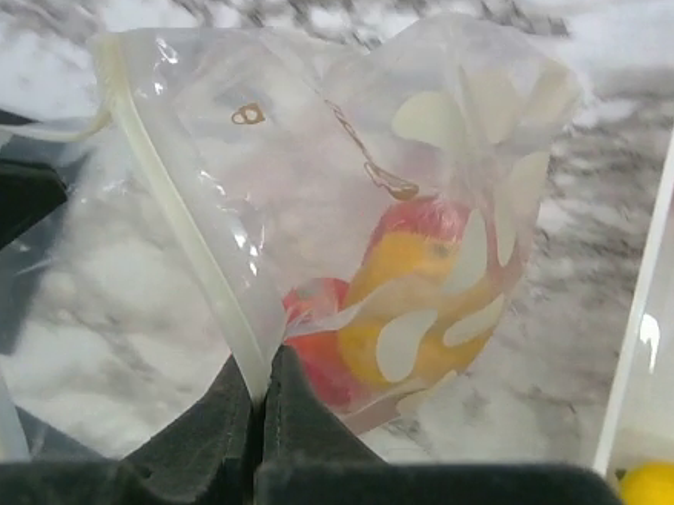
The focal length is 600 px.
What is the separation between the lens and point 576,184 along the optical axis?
0.370 m

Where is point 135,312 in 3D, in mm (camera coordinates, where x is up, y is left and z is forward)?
(-47, 159, 463)

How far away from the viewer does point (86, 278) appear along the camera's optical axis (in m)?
0.487

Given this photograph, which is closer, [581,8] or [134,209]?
[581,8]

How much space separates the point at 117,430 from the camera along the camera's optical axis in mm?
450

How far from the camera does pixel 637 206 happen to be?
1.168 ft

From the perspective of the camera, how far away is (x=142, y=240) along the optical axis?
0.474m

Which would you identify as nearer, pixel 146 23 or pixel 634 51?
pixel 634 51

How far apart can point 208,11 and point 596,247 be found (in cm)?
34.7

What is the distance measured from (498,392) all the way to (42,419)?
36.4cm

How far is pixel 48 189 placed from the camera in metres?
0.197

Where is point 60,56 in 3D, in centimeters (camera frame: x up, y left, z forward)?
(18.1, 25.5, 54.4)

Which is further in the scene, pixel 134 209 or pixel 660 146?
pixel 134 209

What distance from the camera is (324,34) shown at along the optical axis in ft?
1.474

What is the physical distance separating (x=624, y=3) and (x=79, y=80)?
1.416 feet

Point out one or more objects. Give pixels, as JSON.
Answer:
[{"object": "zipper strip", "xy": [181, 203]}]

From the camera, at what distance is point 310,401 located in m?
0.102
